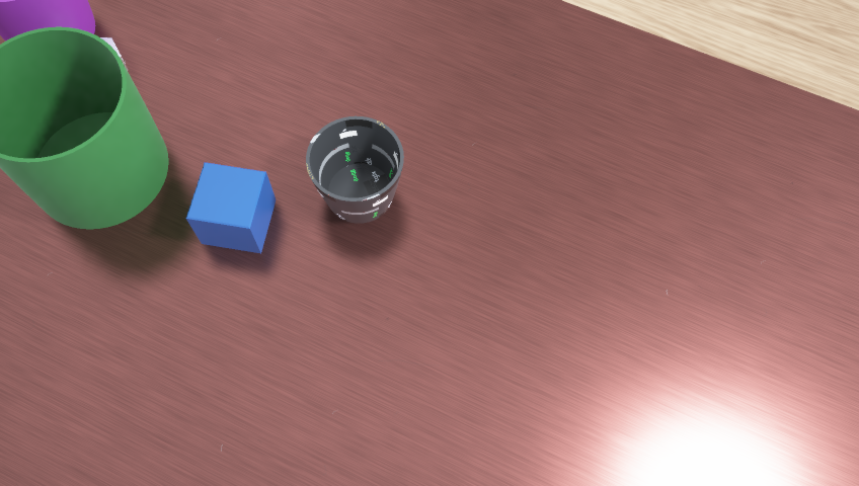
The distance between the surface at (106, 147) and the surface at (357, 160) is 162 mm.
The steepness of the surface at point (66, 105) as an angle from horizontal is 89 deg.
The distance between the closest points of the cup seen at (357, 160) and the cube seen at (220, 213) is 27 mm.
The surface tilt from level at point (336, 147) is 81 deg.
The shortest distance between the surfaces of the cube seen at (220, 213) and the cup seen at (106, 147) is 38 mm.
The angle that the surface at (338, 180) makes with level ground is 1 deg.
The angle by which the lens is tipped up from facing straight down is 24 deg.
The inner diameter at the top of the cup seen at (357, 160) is 57 mm.
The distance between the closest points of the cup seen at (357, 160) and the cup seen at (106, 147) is 103 mm.
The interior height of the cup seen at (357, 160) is 45 mm.
